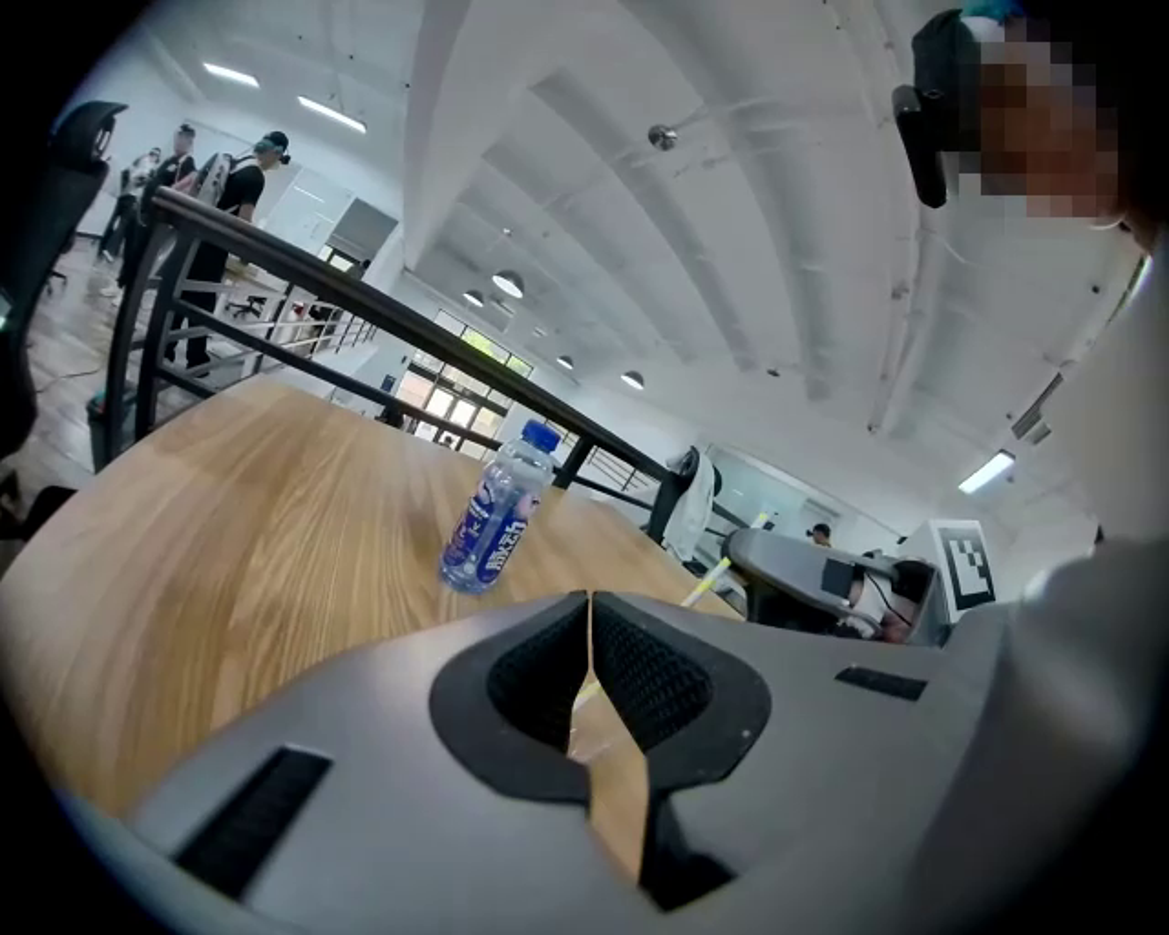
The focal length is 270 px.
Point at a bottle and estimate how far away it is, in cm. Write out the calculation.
Location: (490, 514)
Edges: (475, 492), (528, 521)
Apparent size = sqrt((528 - 475)^2 + (521 - 492)^2) = 60 px
Physical size: about 6.2 cm
Depth = focal length * physical size / apparent size = 270 * 6.2 / 60 = 27.9 cm
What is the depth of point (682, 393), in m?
6.03
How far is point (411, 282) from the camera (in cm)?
502.4
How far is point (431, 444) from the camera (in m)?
0.64
